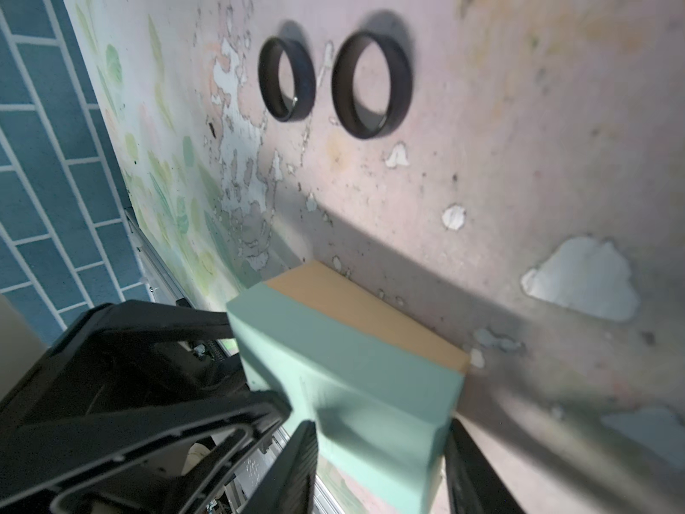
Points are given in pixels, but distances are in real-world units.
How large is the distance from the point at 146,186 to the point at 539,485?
39.6 centimetres

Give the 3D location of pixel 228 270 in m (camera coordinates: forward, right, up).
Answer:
(0.229, -0.084, -0.010)

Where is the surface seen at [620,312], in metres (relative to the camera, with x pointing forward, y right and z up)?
(0.054, 0.057, -0.011)

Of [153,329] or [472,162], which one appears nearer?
[472,162]

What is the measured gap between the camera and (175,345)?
0.464 feet

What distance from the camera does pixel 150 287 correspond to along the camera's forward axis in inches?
22.57

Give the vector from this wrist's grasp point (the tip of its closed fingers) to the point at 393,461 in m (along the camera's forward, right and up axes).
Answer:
(-0.011, 0.005, -0.003)

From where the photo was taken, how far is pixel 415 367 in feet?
0.268

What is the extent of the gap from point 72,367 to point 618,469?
177 millimetres

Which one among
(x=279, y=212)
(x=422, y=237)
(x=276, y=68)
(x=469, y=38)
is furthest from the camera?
(x=279, y=212)

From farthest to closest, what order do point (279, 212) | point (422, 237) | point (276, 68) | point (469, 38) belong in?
point (279, 212) → point (276, 68) → point (422, 237) → point (469, 38)

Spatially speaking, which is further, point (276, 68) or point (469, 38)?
point (276, 68)

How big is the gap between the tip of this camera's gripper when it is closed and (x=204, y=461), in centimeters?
6.8

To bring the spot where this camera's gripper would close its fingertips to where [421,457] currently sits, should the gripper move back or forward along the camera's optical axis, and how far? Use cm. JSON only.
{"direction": "back", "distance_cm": 1.8}

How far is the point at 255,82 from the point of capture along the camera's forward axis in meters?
0.125

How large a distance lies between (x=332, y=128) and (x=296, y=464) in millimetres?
94

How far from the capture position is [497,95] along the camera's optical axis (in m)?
0.060

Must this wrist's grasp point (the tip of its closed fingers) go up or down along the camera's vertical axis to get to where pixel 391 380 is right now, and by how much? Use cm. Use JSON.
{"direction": "up", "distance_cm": 2.1}

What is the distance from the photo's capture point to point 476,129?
65mm

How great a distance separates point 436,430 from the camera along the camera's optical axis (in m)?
0.069

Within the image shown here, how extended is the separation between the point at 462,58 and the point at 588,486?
105mm

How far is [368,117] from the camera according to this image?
88 mm

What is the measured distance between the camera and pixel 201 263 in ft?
0.914

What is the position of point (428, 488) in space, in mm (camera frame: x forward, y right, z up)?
(80, 25, -63)

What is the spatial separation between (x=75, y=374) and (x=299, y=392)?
0.089 meters

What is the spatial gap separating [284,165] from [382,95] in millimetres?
59

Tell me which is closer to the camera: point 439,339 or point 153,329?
point 439,339
